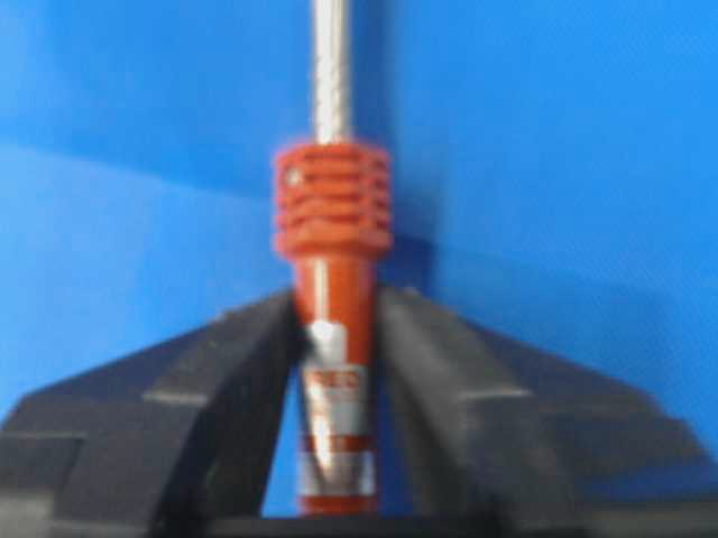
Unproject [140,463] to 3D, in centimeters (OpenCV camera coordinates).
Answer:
(-2.1, 1.8, 7.0)

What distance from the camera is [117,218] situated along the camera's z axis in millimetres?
153

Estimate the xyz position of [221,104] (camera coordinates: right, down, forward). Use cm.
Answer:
(-2.8, -3.7, 15.2)

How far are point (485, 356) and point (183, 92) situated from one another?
9.2 centimetres

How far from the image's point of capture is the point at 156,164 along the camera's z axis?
0.153 meters

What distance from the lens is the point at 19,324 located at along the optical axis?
154mm

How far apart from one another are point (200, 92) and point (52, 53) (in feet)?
0.116

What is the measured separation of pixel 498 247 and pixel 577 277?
0.63 inches

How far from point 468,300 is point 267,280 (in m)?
0.040

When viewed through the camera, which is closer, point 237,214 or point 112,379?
point 112,379

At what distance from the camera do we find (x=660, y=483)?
2.69 inches

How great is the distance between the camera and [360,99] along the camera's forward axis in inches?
5.84

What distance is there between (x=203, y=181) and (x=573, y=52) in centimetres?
7.9

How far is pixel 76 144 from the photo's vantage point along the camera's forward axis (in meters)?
0.156

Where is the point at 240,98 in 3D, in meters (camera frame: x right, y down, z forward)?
(-0.024, -0.038, 0.152)

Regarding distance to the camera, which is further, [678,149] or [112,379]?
[678,149]

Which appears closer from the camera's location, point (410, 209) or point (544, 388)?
point (544, 388)

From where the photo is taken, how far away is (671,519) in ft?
0.210

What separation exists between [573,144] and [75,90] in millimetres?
105

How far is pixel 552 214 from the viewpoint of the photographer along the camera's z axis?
14.2 cm

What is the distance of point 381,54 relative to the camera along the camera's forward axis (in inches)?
5.88
